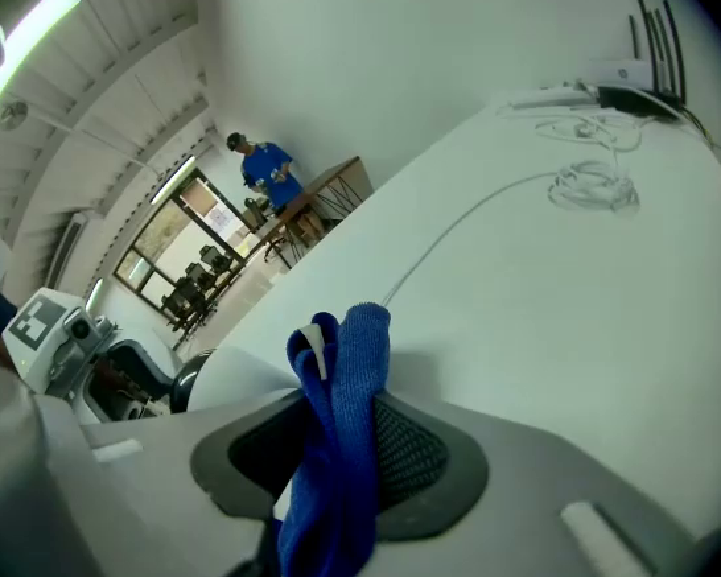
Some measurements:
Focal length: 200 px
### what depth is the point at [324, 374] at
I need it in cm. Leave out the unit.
9.7

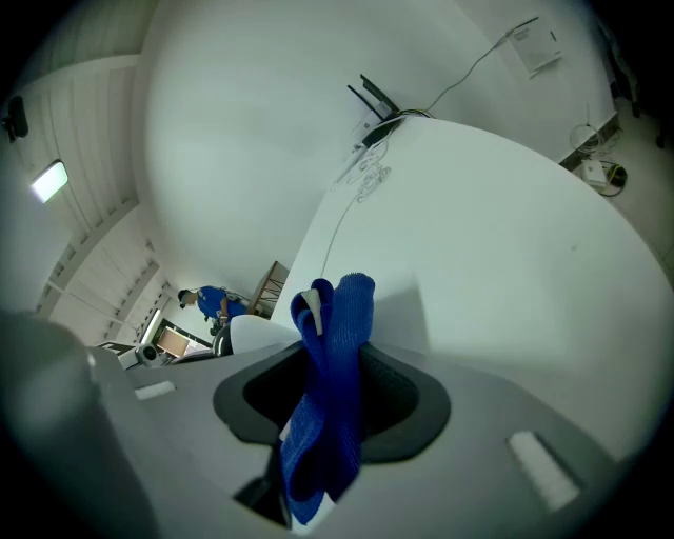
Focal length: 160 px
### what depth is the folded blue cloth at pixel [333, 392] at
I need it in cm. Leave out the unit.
8.2

